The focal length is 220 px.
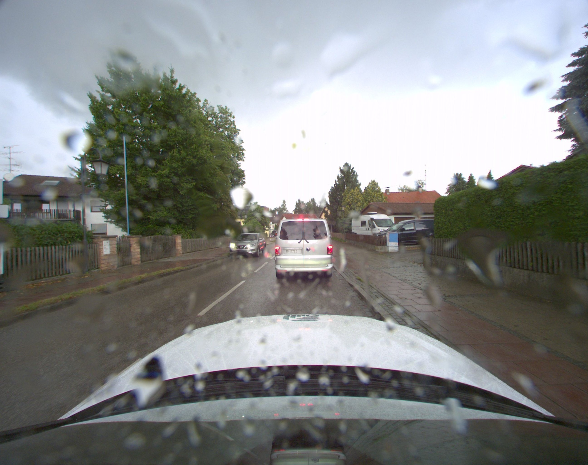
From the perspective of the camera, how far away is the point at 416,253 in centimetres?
1174

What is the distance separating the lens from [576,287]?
3636 mm

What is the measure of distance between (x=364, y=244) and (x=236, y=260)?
994 cm

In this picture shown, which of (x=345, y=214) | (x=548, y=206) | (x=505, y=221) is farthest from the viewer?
(x=345, y=214)

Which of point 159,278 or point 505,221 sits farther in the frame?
point 159,278

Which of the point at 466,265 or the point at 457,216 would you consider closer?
the point at 466,265

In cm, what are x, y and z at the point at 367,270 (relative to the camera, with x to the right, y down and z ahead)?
(256, 143, 813)

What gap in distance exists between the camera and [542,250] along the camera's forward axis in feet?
13.7

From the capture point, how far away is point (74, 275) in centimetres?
793

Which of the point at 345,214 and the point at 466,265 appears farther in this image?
the point at 345,214

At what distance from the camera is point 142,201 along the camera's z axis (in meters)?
12.7

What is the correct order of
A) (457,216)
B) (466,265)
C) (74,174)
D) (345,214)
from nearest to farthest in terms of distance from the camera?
(466,265) < (457,216) < (74,174) < (345,214)

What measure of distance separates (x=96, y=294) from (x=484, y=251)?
9907mm

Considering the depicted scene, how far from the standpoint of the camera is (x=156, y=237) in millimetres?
12863

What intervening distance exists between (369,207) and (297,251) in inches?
746

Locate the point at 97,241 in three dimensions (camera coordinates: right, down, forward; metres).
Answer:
(-8.21, 0.40, 8.99)

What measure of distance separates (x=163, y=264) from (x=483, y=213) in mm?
12935

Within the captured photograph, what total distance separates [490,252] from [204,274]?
8866 millimetres

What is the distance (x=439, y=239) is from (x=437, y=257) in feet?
2.03

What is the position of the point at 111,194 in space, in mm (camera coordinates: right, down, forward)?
(-11083, -2151, 13036)

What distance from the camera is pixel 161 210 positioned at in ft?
43.9

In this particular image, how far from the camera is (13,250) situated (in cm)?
601

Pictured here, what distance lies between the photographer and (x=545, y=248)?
4144 mm
